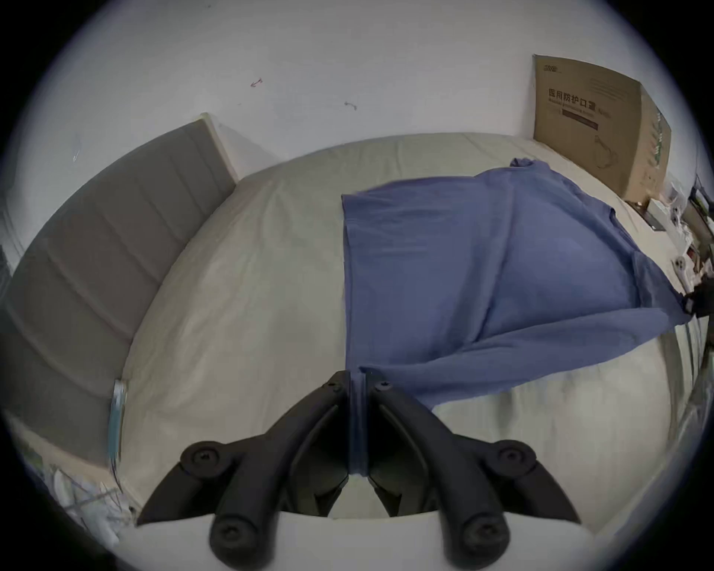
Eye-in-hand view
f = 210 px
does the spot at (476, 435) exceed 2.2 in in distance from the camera Yes.
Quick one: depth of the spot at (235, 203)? About 22.0 in.
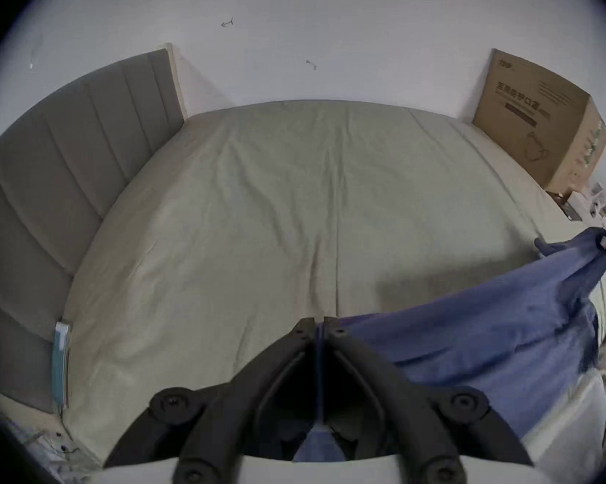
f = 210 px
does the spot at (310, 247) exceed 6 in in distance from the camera Yes.
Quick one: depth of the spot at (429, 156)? About 17.8 in.
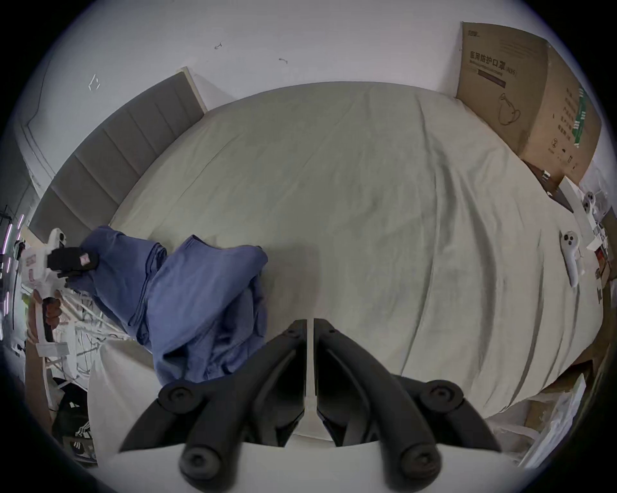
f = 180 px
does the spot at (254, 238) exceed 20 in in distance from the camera No.
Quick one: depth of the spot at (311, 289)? About 7.6 in.
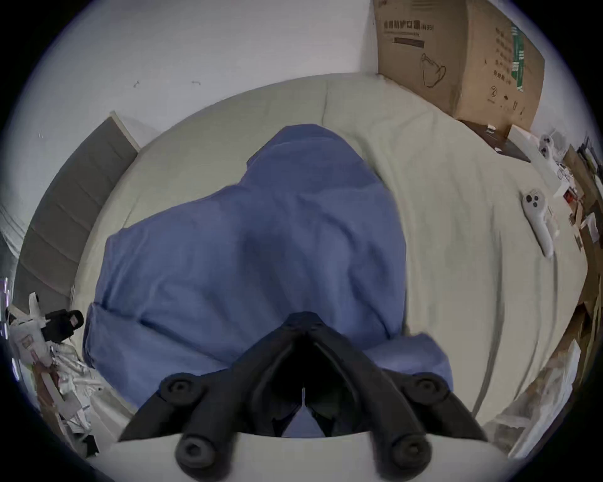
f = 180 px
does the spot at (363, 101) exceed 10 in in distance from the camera Yes.
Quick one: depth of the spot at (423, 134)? About 10.0 in.
